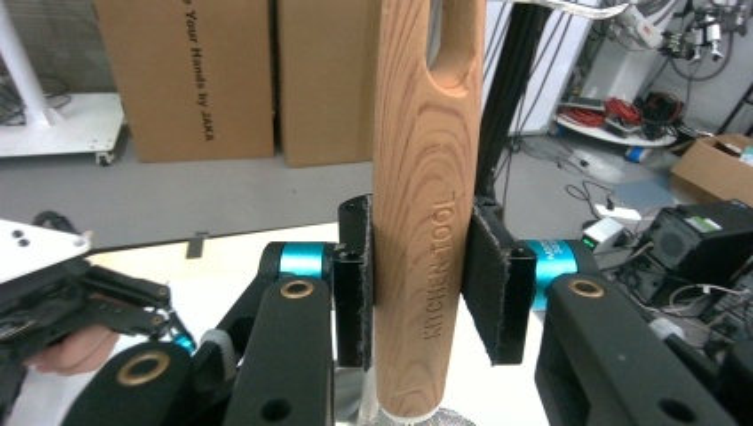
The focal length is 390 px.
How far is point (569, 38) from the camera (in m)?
2.21
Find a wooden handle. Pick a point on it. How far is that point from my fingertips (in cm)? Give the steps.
Where the fingertips would meet: pixel (407, 234), depth: about 11.2 cm
Wooden handle: pixel (427, 112), depth: about 7.8 cm
Ahead = object depth - fingertip depth = 7.8 - 11.2 = -3.4 cm
Right of the fingertips: about 0.1 cm
Down from the fingertips: about -2.7 cm
Straight-line distance = sqrt(ahead^2 + right^2 + down^2) = sqrt((-3.4)^2 + 0.1^2 + (-2.7)^2) = 4.3 cm
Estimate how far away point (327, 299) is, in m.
0.07
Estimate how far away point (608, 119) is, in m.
2.56
